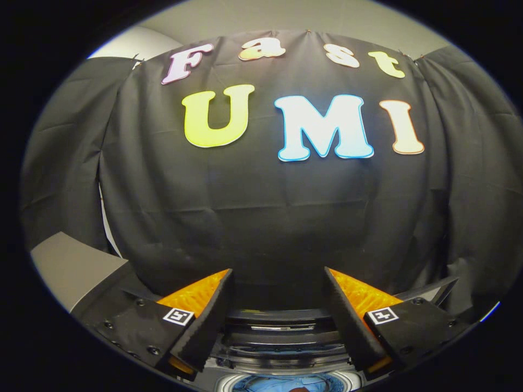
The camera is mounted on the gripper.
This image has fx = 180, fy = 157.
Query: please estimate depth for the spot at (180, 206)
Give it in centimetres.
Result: 70 centimetres
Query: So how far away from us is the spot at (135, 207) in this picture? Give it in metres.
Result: 0.68 metres
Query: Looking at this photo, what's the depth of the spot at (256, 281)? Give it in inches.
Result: 28 inches
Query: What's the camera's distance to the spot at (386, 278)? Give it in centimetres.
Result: 61 centimetres
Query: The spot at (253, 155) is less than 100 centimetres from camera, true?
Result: Yes
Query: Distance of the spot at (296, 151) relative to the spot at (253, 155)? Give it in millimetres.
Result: 159 millimetres
